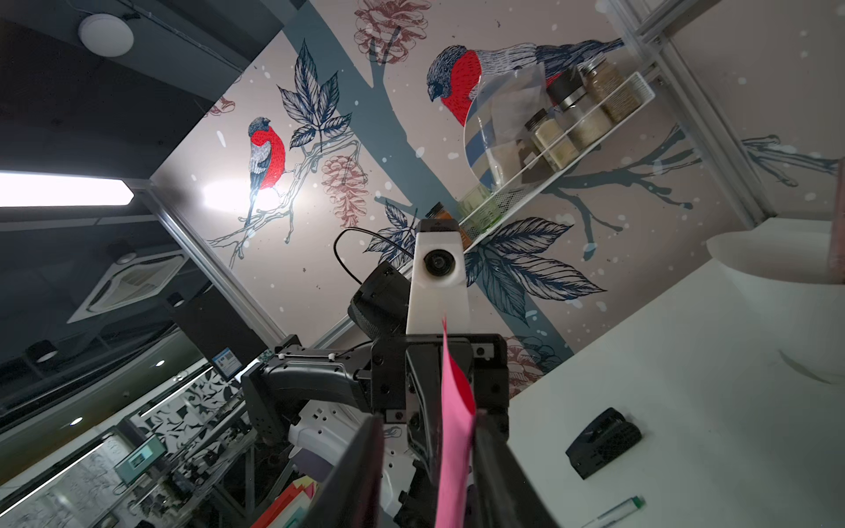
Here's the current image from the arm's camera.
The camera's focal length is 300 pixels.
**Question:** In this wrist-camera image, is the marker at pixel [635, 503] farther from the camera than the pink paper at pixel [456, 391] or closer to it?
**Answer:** Farther

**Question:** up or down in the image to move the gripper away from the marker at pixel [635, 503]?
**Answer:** Up

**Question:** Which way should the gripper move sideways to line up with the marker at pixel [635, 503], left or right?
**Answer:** Right

